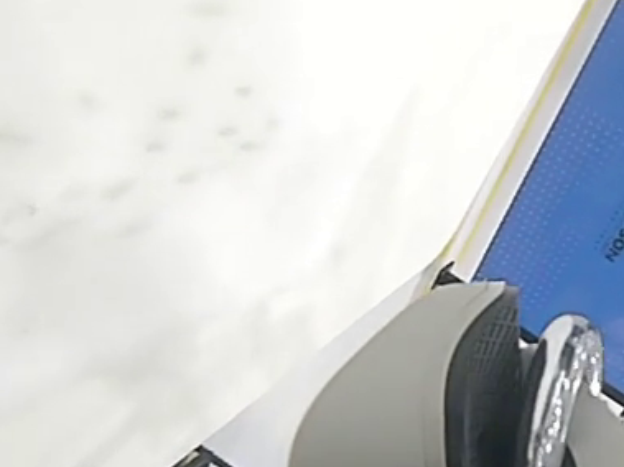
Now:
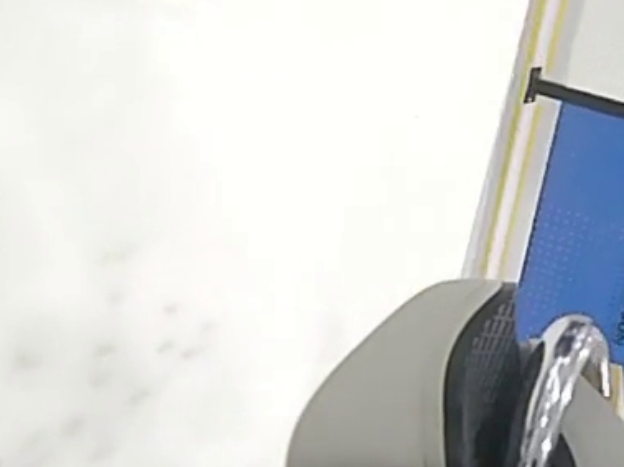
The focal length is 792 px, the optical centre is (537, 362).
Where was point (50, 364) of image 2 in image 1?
[117, 111]
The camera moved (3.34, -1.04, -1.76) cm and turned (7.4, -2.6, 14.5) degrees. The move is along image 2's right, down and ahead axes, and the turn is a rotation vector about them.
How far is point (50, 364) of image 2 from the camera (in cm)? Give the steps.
Match in image 1: (117, 111)
Lens distortion: too large to triangulate
Estimated depth ≈ 21.8 cm
